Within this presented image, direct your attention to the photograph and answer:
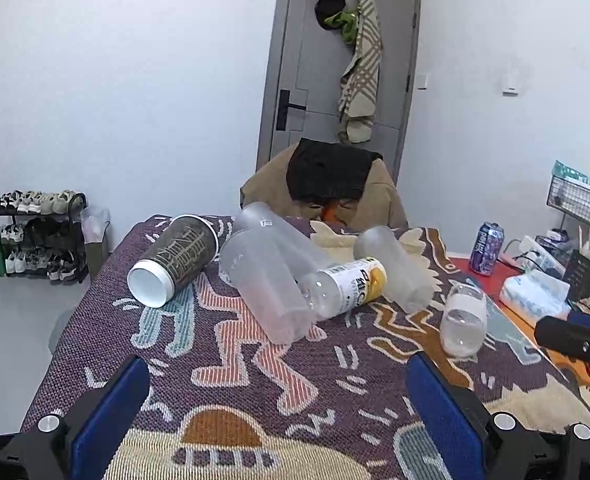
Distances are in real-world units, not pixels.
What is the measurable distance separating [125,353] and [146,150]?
1.622 metres

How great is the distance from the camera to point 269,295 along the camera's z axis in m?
0.354

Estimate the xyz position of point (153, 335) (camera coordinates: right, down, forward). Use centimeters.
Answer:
(-16.1, 10.7, 32.7)

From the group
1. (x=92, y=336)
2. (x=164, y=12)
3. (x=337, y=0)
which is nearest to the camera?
(x=92, y=336)

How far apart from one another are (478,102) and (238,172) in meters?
1.348

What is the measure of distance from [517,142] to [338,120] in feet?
3.421

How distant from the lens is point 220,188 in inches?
71.72

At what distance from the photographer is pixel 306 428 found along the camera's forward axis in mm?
245

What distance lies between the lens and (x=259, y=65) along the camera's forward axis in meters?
1.589

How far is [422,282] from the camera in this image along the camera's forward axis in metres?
0.453

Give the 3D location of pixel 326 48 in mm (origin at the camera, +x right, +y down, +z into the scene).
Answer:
(196, -1110, 1607)

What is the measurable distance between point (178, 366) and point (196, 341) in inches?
1.79

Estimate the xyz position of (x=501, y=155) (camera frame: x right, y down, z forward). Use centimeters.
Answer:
(87.6, -37.5, 111.8)

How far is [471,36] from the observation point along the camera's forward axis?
1.185 meters

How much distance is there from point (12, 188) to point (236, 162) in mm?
1521

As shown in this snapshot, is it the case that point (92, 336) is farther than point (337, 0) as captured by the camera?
No

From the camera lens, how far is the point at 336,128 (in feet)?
5.924

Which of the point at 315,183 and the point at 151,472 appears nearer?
the point at 151,472

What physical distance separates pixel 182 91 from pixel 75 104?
65.2 cm

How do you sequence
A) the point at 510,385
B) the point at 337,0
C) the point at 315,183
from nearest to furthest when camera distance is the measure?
the point at 510,385, the point at 315,183, the point at 337,0

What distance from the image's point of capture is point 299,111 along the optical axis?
172.9cm

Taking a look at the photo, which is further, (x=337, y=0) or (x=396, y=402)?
(x=337, y=0)

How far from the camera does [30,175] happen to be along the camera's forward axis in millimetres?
1467
